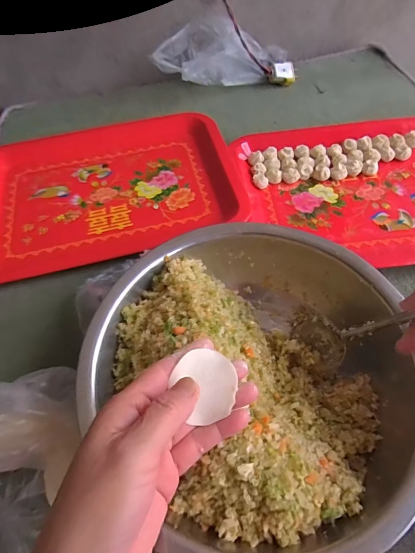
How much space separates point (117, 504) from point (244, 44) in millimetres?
676

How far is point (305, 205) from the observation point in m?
0.477

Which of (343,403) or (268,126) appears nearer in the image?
(343,403)

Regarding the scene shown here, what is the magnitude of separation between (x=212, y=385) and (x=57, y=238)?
32.8 centimetres

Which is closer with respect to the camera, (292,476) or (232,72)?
(292,476)

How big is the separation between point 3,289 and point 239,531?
0.355 metres

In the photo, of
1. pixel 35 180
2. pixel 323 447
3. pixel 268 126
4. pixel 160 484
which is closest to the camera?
pixel 160 484

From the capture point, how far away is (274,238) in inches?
13.92

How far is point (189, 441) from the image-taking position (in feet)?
0.714

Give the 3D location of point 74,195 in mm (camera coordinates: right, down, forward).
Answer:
(-194, -118, 504)

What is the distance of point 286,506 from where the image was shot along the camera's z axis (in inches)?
8.97

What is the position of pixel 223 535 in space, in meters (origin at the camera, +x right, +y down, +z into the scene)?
(0.011, 0.175, 0.233)

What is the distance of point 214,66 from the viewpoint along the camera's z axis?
591 mm

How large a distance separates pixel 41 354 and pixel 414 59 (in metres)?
0.973

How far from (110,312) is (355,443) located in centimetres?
23.4

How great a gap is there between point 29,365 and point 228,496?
0.237m

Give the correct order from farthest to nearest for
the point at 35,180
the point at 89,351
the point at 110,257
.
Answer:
1. the point at 35,180
2. the point at 110,257
3. the point at 89,351

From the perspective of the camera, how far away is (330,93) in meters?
0.632

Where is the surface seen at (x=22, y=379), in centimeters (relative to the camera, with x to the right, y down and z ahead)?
(-16.7, 9.3, 31.1)

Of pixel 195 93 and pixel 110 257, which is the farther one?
pixel 195 93

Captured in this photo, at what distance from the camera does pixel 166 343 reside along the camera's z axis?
28.6 cm

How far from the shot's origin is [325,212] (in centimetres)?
46.4

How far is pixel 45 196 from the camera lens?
505 millimetres
